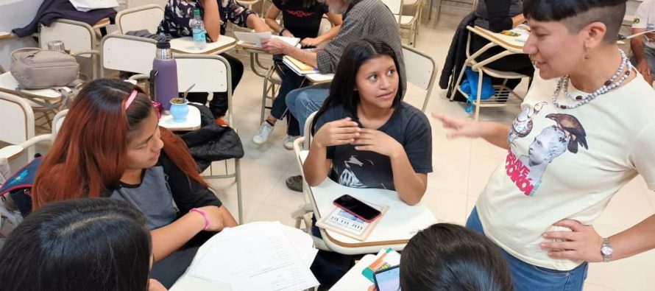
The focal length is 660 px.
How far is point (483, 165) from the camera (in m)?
3.60
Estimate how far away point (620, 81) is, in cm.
149.5
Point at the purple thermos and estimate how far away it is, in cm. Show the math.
Pixel: (164, 75)
Opposite edges: (163, 41), (165, 111)
Size in pixels = √((165 − 163)² + (111 − 41)²) = 70 px
Physical size ≈ 26.8 cm
Distance = focal length × physical size / size in pixels = 660 × 26.8 / 70 = 252.7 cm
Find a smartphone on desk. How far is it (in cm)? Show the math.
Pixel: (357, 208)
Opposite edges: (335, 199), (377, 216)
Size in pixels = √((377 − 335)² + (216 − 199)²) = 45 px
Physical size ≈ 13.5 cm
Distance = focal length × physical size / size in pixels = 660 × 13.5 / 45 = 198.0 cm
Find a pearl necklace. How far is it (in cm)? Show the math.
Pixel: (597, 92)
Opposite edges: (553, 103), (631, 68)
Size in pixels = √((631 − 553)² + (103 − 68)²) = 85 px
Physical size ≈ 19.8 cm
Distance = focal length × physical size / size in pixels = 660 × 19.8 / 85 = 153.7 cm
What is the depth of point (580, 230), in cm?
159.5
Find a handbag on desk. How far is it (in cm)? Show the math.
Pixel: (43, 68)
Opposite edges: (11, 65), (79, 71)
Size in pixels = √((79 − 11)² + (71 − 65)²) = 68 px
Physical size ≈ 29.8 cm
Distance = focal length × physical size / size in pixels = 660 × 29.8 / 68 = 289.2 cm
